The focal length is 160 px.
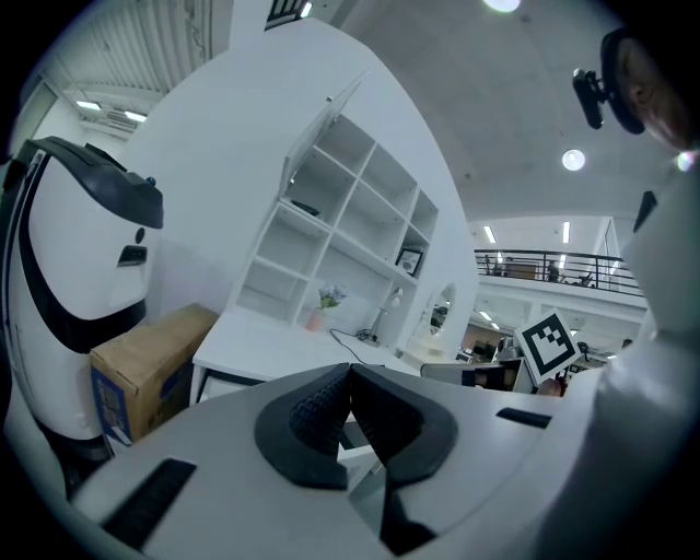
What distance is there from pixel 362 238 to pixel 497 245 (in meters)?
6.668

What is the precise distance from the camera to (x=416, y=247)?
3.717 feet

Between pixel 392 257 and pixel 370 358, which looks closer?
pixel 370 358

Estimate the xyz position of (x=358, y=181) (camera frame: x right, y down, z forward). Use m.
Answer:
(0.047, -0.517, 0.770)

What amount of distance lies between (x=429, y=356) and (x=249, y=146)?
84.29 inches

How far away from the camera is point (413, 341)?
1466 mm

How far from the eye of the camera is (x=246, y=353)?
374mm

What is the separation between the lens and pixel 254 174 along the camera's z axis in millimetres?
737

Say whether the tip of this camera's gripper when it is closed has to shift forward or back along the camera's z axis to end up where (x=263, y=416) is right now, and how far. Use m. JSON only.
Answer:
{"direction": "back", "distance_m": 0.061}

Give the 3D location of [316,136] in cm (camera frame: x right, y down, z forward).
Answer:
(-13.2, -59.5, 53.9)

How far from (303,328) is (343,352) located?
25.7 cm

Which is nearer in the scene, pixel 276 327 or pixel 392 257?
pixel 276 327

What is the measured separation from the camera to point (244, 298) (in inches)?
30.86

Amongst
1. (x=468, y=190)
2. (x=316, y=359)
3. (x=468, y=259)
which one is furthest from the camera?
(x=468, y=190)

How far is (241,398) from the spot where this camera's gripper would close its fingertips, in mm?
77

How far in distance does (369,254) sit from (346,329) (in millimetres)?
551

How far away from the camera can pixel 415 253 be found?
3.591 ft

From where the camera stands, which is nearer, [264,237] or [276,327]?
[276,327]

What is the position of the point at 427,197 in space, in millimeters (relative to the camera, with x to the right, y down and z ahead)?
(556, -603, 1042)

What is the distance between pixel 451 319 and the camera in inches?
72.82

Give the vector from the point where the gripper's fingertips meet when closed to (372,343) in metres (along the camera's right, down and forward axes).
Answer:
(0.146, 0.359, 0.937)

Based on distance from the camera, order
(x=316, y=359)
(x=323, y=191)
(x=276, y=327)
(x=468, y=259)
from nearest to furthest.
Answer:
1. (x=316, y=359)
2. (x=276, y=327)
3. (x=323, y=191)
4. (x=468, y=259)

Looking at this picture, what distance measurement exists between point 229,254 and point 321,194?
23.80 inches

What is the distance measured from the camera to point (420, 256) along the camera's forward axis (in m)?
1.071

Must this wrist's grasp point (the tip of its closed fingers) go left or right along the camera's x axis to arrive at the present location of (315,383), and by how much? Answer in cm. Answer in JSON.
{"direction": "left", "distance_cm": 2.6}

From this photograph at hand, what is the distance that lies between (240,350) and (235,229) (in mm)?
655

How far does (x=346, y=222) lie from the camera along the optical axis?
102.2 centimetres
